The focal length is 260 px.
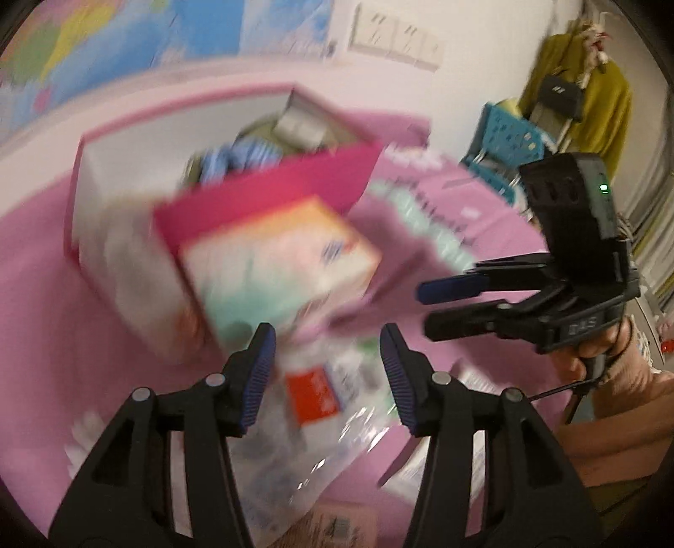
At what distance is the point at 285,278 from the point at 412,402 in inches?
4.29

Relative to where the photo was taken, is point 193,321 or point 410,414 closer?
point 410,414

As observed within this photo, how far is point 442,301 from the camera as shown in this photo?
18.5 cm

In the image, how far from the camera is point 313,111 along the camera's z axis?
0.28m

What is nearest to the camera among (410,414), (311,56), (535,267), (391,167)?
(410,414)

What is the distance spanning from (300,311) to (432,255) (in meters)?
0.19

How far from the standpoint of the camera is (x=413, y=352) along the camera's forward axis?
3.72 inches

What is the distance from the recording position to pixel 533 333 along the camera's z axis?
9.6cm

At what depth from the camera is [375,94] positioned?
1.332 feet

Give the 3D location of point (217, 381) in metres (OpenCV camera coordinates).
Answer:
(-0.036, 0.038, 0.075)

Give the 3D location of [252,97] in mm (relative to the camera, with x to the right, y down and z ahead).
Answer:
(-95, -212, 268)

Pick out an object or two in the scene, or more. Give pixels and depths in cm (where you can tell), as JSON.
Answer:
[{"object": "pastel tissue pack", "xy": [278, 261], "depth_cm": 16.6}, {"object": "clear plastic packet", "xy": [320, 404]}, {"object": "pink storage box", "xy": [270, 185], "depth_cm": 18.2}, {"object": "worktop", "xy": [38, 269]}]

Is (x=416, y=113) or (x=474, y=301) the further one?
(x=416, y=113)

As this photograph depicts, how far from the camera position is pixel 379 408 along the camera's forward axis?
0.507 feet

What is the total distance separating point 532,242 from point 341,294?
0.40 meters

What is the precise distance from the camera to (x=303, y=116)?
0.30 m

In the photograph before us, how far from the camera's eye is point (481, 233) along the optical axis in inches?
13.01

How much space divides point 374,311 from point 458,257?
14.5 centimetres
